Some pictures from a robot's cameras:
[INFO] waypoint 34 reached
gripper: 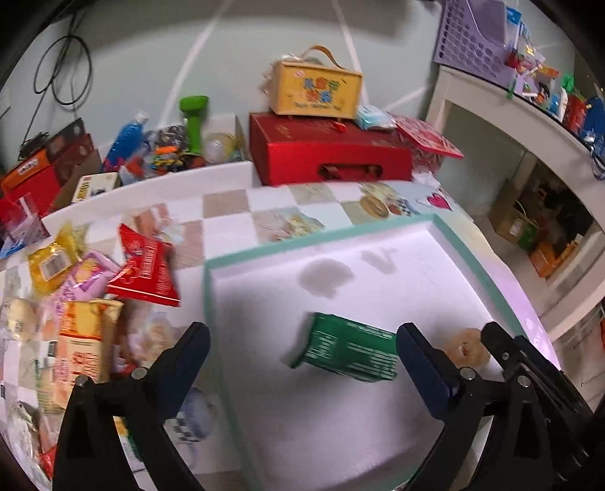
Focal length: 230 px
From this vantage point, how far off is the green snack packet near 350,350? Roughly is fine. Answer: about 158 millimetres
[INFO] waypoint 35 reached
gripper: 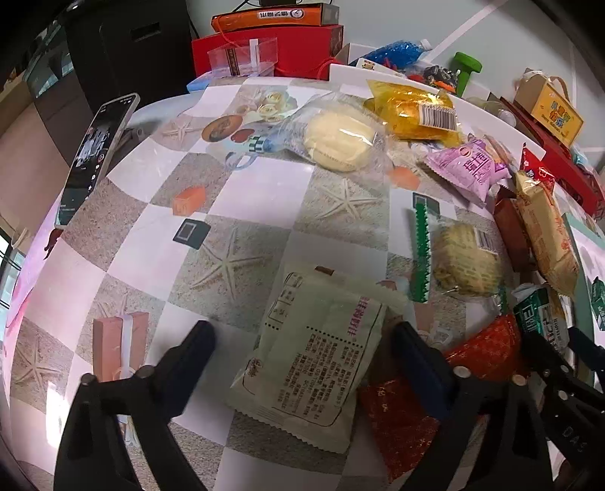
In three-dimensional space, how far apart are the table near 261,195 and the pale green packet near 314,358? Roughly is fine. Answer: about 114 millimetres
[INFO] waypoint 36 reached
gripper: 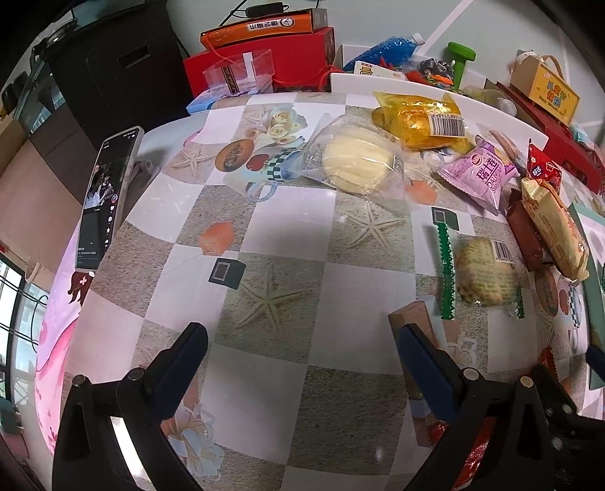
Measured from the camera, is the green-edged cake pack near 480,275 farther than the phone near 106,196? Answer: no
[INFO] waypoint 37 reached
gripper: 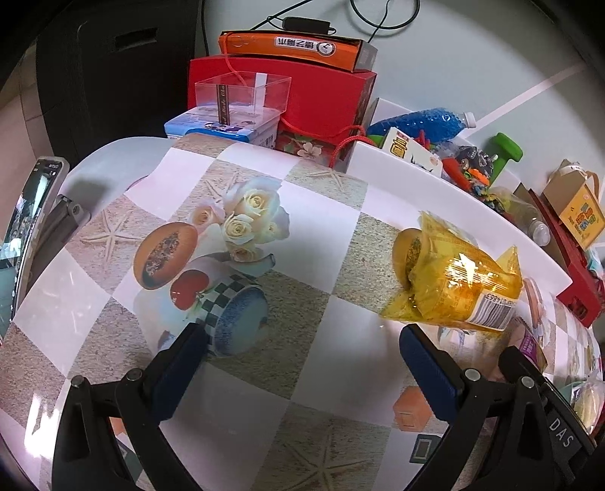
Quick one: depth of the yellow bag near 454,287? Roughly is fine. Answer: about 104 millimetres
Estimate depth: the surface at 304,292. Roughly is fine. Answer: about 135 millimetres
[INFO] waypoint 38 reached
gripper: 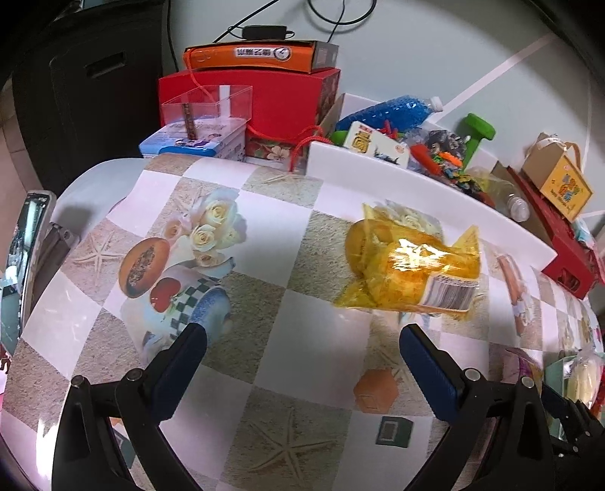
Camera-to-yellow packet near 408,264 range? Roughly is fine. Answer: about 119 millimetres
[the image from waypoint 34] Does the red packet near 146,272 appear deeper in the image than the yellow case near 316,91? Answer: no
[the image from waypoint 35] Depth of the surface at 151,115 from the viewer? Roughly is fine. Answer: about 250 millimetres
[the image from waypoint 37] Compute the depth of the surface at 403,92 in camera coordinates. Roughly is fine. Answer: about 357 millimetres
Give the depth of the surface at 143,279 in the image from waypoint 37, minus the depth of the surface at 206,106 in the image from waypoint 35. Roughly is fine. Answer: -103 millimetres
